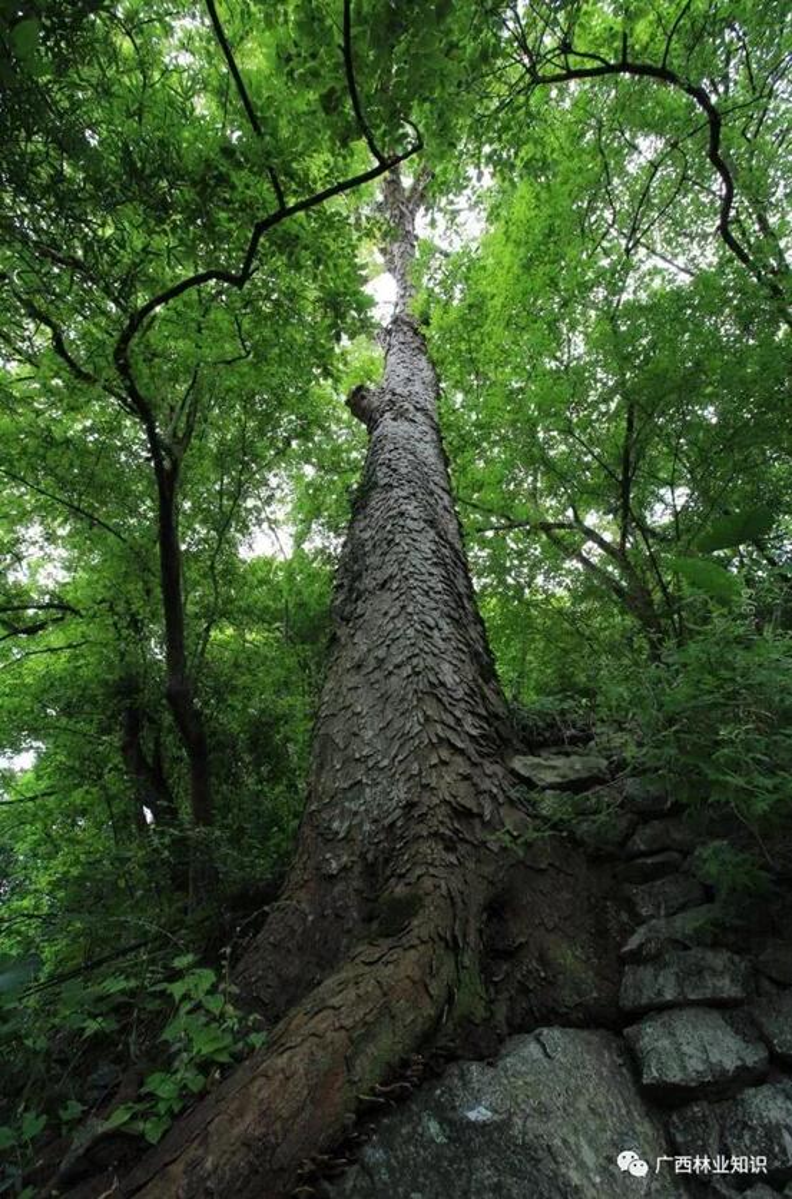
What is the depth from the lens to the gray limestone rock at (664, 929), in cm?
176.0
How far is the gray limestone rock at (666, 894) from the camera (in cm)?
191.1
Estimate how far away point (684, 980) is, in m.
1.648
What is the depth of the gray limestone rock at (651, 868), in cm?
200.0
